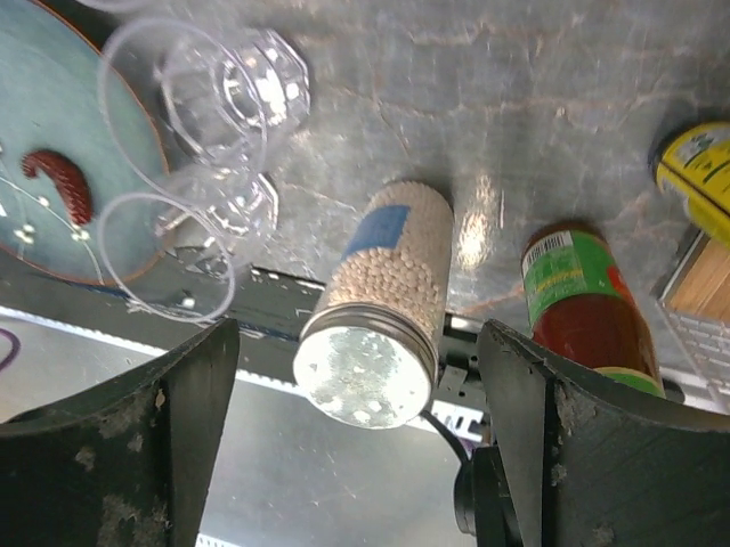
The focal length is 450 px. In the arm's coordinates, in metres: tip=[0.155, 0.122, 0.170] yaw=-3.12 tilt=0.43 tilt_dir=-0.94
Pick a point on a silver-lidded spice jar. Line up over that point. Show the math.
Silver-lidded spice jar: pixel (366, 361)
Going straight down, the gripper lands at: (410, 201)
Offset right in the image ≈ 0.001 m
Offset up in the image ≈ -0.024 m
Image right, in the arm's axes = (cos(yaw), sin(yaw)) = (cos(-3.12), sin(-3.12)) = (-1.000, -0.022)
Image up, in the arm's axes = (-sin(yaw), cos(yaw)) = (0.022, -1.000)
Move = offset right × image right + offset up × image up = 0.001 × (-1.000, -0.022) + (-0.024) × (0.022, -1.000) = (-0.002, 0.024) m
Target = tip + move = (0.155, 0.122) + (-0.002, 0.024) = (0.153, 0.146) m
Distance to move = √((-0.002)² + 0.024²) = 0.024 m
Lined up before moving (within 0.02 m)? 0.024 ≥ 0.02, so no
